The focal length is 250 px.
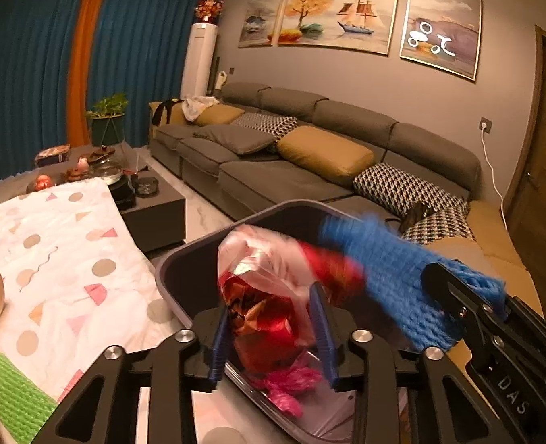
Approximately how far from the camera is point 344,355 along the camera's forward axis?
0.070m

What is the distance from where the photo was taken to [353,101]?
67.31 inches

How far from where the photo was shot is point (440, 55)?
1.108 meters

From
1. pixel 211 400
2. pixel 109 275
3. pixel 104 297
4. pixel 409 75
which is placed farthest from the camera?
pixel 409 75

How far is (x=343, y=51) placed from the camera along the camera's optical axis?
1.621 m

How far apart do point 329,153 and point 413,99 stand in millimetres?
789

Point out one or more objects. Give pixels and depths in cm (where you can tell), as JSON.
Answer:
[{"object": "dark coffee table", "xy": [148, 203], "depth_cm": 84.0}, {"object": "dark trash bin", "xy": [181, 274], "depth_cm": 22.3}, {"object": "patterned white cloth", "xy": [60, 264]}, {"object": "green foam net", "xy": [11, 393]}, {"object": "blue net", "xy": [390, 280]}, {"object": "grey sofa", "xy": [284, 182], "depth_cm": 129.4}]

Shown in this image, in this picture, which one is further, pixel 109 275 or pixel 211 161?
pixel 211 161

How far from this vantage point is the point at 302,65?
193.8cm

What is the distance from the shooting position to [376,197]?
4.080 feet

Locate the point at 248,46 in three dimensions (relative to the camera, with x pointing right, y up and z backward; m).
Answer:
(-0.287, 2.041, -2.312)

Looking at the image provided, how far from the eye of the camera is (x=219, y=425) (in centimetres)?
12.8

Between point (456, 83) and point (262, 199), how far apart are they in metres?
1.546

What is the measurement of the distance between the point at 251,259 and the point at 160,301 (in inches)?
6.36

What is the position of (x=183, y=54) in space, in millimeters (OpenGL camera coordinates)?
(-1179, 2224, -2528)

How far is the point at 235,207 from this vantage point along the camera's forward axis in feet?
4.768

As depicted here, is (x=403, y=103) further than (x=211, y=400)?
Yes

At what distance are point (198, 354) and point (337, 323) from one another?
0.171ft
